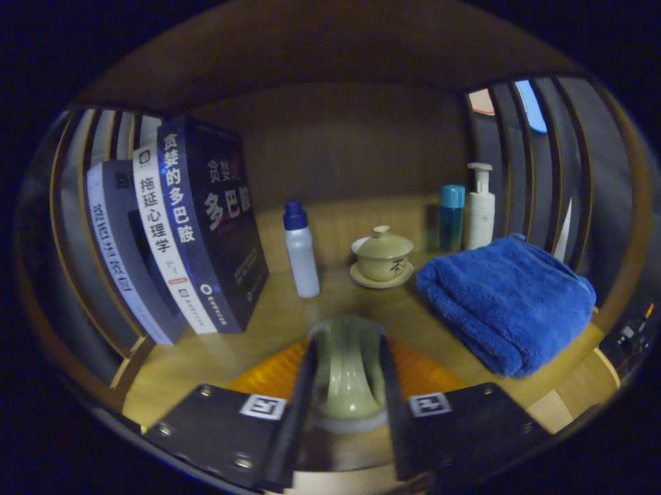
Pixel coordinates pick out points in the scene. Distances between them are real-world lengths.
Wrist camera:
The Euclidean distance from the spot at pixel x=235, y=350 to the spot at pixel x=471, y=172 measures 16.7 inches.
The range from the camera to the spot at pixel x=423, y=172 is 13.2 inches.
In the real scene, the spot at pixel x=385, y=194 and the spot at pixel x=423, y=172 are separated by 3.3 inches, point to point.
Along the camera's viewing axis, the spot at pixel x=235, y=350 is 7.3 inches out.
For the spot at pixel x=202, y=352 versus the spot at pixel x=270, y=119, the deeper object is the spot at pixel x=270, y=119.
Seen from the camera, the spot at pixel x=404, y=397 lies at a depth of 2.6 inches.
